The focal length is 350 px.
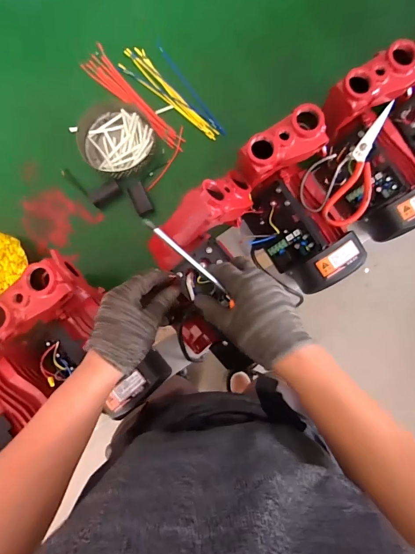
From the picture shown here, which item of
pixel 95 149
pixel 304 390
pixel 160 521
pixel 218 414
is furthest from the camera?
pixel 95 149

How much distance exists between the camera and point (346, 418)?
0.327 m

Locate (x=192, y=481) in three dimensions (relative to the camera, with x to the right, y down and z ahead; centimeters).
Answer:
(-1.2, 16.3, 27.5)

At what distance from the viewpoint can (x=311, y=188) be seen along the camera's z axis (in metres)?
0.568

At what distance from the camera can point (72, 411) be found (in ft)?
1.161

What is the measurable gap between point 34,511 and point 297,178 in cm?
52.3

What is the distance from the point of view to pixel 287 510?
24.8cm

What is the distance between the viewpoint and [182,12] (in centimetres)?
75.0

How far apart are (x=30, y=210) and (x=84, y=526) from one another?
1.869 ft

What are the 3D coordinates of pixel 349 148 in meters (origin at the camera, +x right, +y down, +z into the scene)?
(0.218, -0.197, 0.529)

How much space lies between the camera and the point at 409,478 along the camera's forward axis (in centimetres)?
30.4

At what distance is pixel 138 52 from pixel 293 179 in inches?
15.72

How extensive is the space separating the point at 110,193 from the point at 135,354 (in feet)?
1.135

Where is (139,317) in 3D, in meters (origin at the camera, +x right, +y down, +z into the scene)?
(-0.080, 0.047, 0.404)

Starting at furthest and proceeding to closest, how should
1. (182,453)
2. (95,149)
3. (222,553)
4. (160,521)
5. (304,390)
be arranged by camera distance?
(95,149) → (304,390) → (182,453) → (160,521) → (222,553)

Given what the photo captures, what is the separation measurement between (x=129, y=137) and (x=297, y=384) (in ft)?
1.716

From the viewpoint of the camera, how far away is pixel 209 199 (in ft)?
1.426

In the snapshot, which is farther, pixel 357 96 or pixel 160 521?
pixel 357 96

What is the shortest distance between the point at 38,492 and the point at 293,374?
26.3cm

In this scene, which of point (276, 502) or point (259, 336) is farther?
point (259, 336)

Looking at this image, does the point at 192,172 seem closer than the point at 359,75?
No

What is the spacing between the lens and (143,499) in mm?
258

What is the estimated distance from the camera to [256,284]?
1.253 feet
